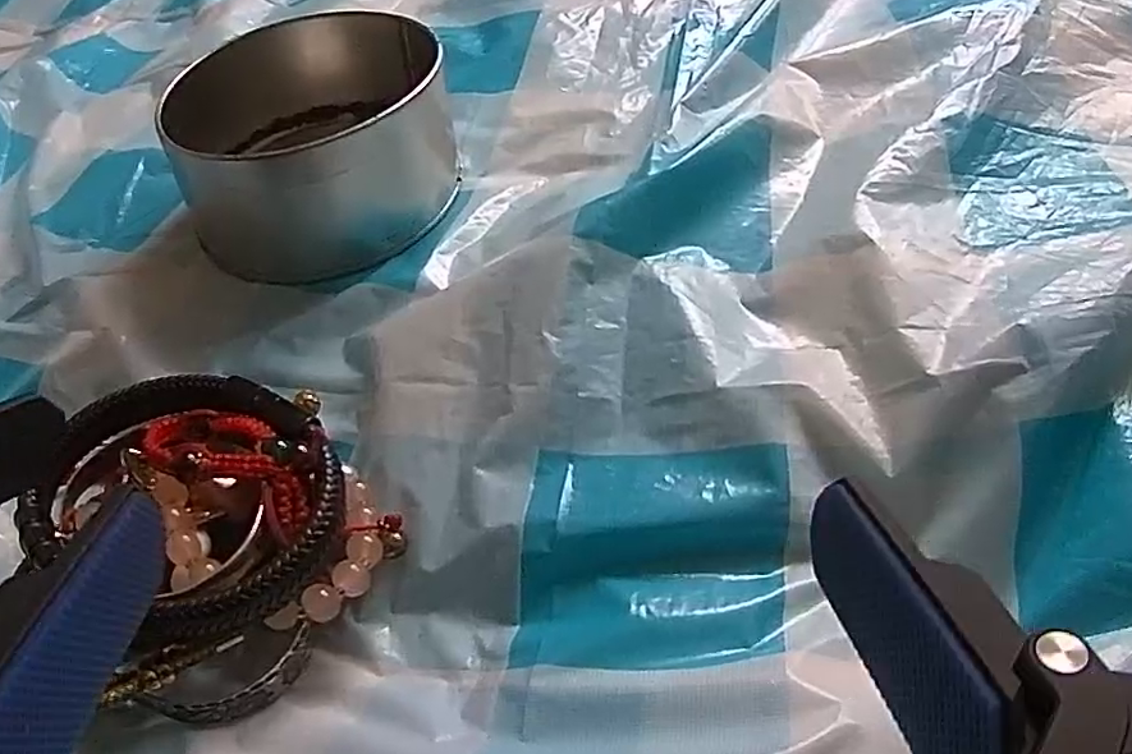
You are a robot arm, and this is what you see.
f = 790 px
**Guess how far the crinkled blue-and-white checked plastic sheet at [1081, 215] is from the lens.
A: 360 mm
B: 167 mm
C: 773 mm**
B

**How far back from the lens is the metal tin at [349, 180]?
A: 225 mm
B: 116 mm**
A

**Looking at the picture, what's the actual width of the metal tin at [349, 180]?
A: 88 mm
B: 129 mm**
A

